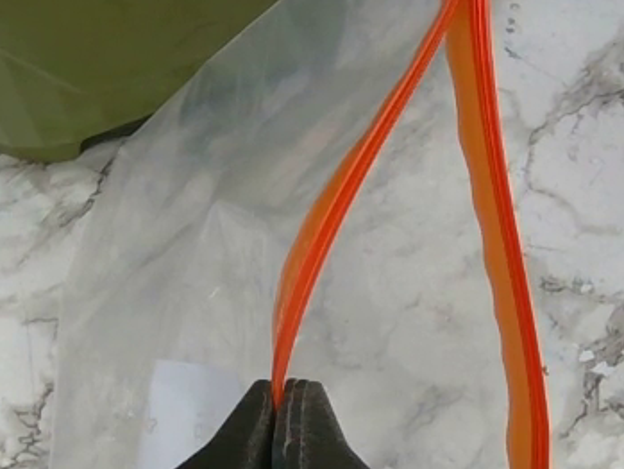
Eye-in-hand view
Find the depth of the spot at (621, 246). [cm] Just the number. 42.1
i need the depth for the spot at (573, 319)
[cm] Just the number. 39.9
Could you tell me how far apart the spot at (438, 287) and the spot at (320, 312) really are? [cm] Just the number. 6.3
